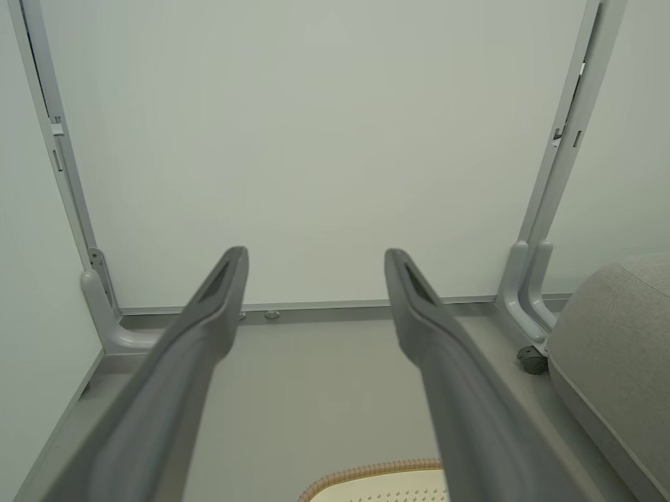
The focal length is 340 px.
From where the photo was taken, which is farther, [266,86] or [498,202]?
[498,202]

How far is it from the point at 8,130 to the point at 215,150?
0.297m

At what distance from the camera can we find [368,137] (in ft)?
2.111

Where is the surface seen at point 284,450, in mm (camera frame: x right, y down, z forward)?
(-83, 332, 566)

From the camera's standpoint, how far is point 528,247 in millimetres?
828

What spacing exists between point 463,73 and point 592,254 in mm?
571

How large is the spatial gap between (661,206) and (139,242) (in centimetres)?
118.2

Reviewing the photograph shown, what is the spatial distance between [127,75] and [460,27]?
566 millimetres

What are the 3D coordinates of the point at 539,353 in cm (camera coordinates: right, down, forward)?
(42.6, 21.4, 74.8)

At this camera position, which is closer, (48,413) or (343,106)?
(48,413)

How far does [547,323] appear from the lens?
809mm

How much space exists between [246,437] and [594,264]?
0.898 metres

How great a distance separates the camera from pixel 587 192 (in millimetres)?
784

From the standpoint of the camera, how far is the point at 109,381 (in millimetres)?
643

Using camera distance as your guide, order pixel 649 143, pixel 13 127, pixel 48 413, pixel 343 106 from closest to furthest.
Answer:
pixel 13 127 → pixel 48 413 → pixel 343 106 → pixel 649 143

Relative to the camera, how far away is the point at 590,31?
0.628 meters

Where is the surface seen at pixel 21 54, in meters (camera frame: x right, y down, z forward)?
(-0.405, -0.255, 0.385)

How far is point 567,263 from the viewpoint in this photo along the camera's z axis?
0.873m

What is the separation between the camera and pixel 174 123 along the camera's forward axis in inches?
22.25

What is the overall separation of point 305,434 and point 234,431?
12.3 centimetres

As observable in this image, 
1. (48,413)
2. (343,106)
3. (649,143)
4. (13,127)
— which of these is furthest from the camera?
(649,143)

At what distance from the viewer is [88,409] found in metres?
0.587

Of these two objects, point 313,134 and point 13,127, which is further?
point 313,134
